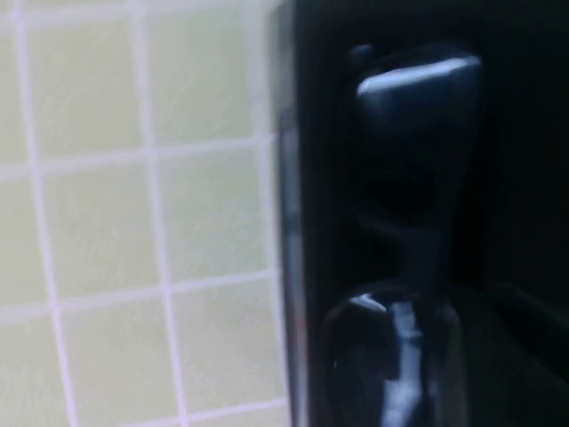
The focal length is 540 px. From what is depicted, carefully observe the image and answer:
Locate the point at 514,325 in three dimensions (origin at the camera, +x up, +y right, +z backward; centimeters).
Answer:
(-1.7, 4.0, -9.4)

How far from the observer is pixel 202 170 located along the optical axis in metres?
0.19

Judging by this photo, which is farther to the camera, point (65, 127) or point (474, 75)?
point (65, 127)

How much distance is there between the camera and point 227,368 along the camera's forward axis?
19.7cm

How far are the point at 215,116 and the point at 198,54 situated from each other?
0.070ft

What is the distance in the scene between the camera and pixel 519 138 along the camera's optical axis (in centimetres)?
15.3

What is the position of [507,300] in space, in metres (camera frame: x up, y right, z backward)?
(-0.015, 0.044, -0.107)

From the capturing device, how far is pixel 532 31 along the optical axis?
5.88 inches

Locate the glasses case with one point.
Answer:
(298, 179)

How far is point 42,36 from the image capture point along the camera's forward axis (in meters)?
0.18

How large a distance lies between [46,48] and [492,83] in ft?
0.47

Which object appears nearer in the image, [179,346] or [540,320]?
[540,320]

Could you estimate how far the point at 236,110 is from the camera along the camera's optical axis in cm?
18.9

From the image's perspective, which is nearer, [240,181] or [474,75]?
[474,75]

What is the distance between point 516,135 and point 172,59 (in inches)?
4.46

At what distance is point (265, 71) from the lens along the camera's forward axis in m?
0.19

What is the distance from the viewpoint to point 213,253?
0.634ft

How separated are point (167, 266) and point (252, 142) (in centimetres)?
5.3

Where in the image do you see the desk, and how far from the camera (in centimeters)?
(133, 222), 19.0 centimeters
